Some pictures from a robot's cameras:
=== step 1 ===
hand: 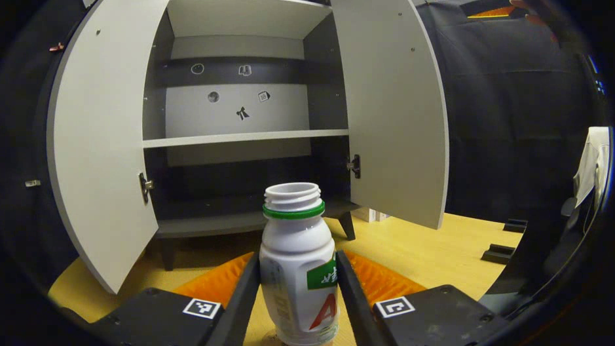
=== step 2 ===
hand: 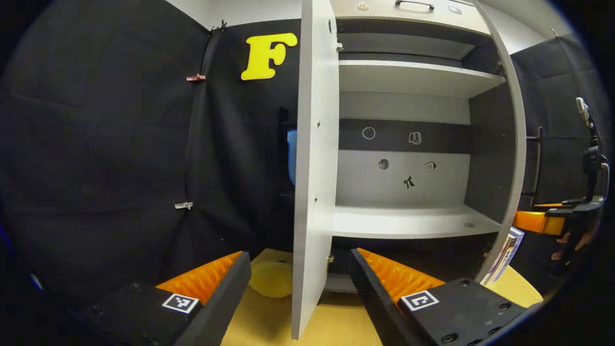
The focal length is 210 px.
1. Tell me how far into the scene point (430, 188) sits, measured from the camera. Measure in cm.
66.7 cm from the camera.
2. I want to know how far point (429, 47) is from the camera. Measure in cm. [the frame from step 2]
Somewhere near 49.1 cm.
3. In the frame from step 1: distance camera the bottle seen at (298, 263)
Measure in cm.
11.7 cm from the camera.
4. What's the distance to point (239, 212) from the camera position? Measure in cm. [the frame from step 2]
Somewhere near 101.6 cm.
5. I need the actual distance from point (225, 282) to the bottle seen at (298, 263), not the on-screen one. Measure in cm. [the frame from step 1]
They're about 4.7 cm apart.
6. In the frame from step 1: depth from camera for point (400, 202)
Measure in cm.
I'd estimate 37.2 cm.
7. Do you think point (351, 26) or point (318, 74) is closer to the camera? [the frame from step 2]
Point (318, 74).
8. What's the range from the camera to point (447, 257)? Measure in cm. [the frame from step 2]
I'd say 57.4 cm.
